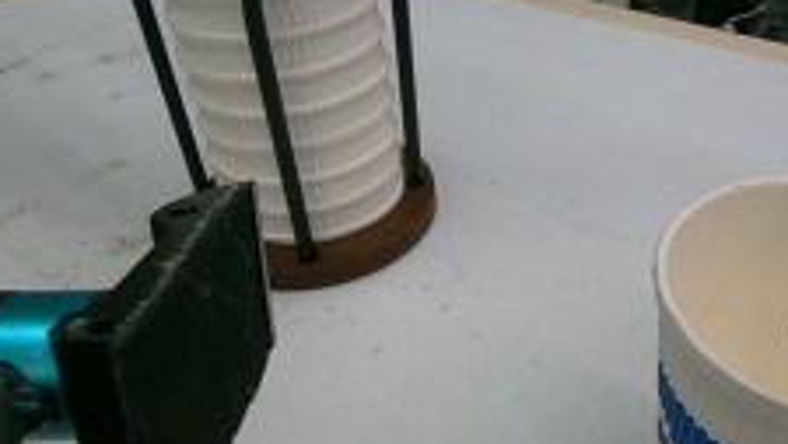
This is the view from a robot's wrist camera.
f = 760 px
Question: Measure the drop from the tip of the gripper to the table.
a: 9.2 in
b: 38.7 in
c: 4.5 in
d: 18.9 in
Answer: c: 4.5 in

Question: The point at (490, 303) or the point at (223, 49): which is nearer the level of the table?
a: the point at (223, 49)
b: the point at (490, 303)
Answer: b: the point at (490, 303)

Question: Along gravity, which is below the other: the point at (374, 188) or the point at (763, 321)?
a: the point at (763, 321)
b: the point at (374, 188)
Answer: b: the point at (374, 188)

